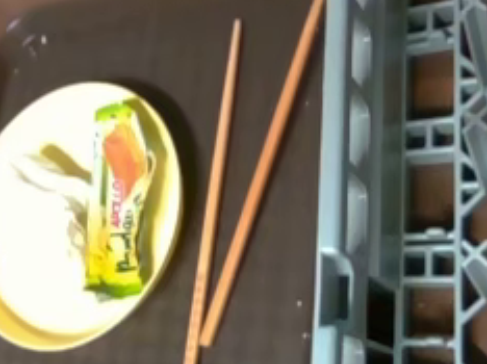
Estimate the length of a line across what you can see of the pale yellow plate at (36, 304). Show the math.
Actual span ≈ 18.5 cm
Edge pixels: (23, 346), (120, 87)
Apparent span = √((120 - 23)² + (346 - 87)²) = 277 px
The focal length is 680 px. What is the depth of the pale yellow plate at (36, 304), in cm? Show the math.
Depth = focal length × actual span / apparent span = 680 × 18.5 / 277 = 45.4 cm
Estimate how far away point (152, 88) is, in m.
0.457
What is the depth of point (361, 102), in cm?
30.1
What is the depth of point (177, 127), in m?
0.438
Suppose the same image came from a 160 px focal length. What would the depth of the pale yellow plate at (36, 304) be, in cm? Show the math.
Depth = focal length × actual span / apparent span = 160 × 18.5 / 277 = 10.7 cm
